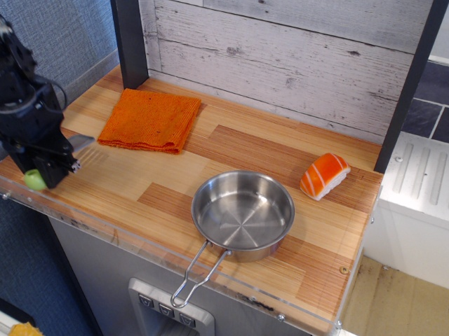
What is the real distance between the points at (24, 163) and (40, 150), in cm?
3.5
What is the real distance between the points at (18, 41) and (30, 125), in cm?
7.6
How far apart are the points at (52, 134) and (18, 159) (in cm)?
5.4
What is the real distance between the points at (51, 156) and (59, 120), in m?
0.04
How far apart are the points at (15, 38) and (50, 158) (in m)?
0.12
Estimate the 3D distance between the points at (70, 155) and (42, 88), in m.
0.07
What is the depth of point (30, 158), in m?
0.44
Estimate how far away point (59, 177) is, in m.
0.44
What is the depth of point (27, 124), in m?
0.38
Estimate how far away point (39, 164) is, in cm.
41.1
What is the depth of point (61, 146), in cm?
39.5
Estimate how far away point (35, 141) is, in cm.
39.9
